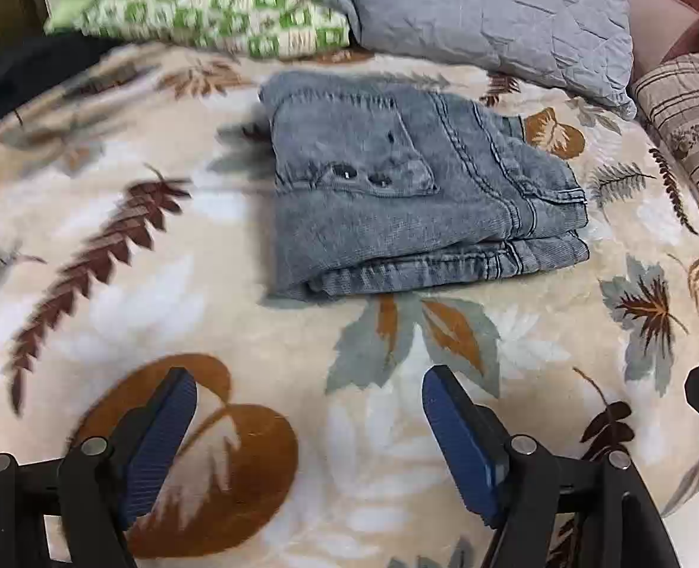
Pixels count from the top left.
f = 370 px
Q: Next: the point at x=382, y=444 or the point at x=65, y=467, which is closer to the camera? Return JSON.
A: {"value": "point at x=65, y=467"}
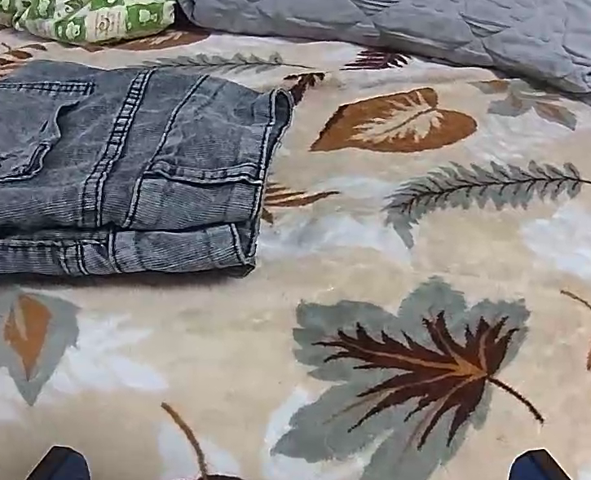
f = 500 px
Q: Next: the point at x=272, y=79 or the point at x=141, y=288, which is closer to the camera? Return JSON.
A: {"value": "point at x=141, y=288"}
